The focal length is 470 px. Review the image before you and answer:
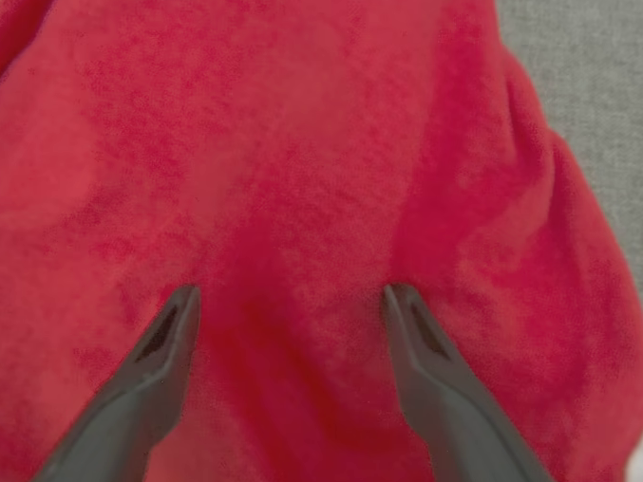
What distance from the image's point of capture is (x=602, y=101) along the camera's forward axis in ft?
0.432

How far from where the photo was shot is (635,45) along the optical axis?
0.460 feet

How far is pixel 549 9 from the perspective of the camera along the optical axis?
0.474 ft

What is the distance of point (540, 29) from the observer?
0.464 ft

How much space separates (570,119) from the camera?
0.420 ft

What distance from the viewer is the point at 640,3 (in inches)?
5.75

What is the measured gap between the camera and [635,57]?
13.9 cm
